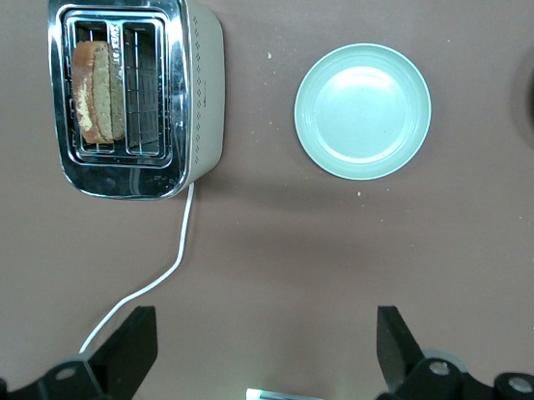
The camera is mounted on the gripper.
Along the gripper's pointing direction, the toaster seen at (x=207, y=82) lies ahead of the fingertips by 31.5 centimeters.
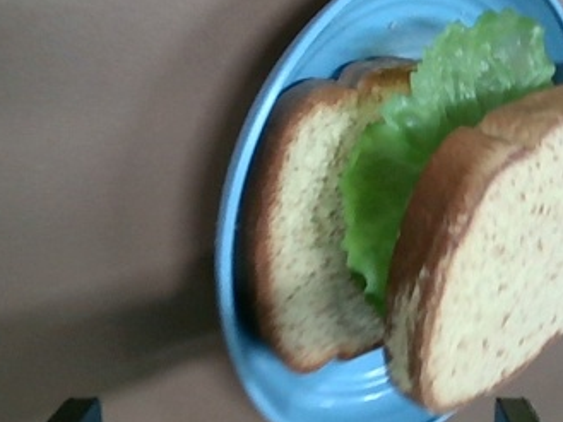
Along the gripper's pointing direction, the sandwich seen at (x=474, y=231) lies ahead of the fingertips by 3.5 centimeters.
